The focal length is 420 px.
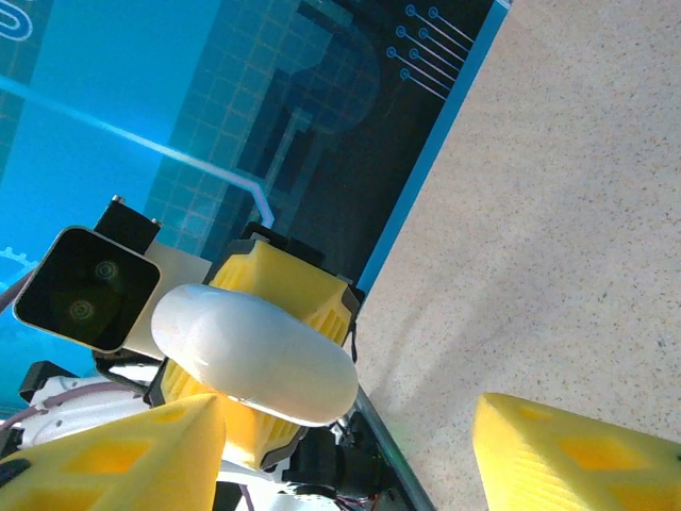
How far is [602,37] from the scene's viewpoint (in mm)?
489

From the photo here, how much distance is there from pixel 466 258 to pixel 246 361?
520mm

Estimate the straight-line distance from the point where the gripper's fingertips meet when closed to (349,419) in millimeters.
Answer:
613

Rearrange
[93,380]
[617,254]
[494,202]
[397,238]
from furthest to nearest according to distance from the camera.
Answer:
[397,238], [494,202], [617,254], [93,380]

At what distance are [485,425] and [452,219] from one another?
56.6 cm

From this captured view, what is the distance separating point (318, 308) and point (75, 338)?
0.104 metres

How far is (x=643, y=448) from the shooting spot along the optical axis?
2.54 inches

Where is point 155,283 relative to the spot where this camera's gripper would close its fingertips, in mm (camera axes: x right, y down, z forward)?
(-82, -24, 87)

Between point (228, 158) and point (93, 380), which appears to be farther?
point (228, 158)

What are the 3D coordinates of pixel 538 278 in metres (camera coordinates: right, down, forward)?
(0.216, 0.020, 0.456)

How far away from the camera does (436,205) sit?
67.5cm

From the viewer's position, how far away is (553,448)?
0.065 m

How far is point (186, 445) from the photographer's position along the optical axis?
0.239 ft

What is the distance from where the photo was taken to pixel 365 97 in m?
0.734

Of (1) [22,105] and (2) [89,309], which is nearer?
(2) [89,309]

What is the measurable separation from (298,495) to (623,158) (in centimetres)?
51.8

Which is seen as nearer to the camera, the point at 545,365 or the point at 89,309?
the point at 89,309

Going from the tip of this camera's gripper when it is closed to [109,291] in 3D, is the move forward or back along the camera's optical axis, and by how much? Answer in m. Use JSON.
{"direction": "forward", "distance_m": 0.076}

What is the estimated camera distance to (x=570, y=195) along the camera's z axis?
0.456 meters

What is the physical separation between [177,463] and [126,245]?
0.450 ft

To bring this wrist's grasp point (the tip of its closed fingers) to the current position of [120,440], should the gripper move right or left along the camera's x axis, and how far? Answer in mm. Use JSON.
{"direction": "left", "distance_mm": 39}

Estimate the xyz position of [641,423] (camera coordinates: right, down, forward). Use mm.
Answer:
(237, 129, 327)

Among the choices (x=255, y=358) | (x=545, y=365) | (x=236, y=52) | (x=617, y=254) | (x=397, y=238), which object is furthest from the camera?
(x=397, y=238)

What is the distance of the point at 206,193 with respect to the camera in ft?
2.308

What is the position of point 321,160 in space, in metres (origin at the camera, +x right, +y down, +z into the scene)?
(-0.036, -0.178, 0.746)

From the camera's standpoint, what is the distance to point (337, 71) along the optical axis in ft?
2.317

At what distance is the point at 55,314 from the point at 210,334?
10.7cm
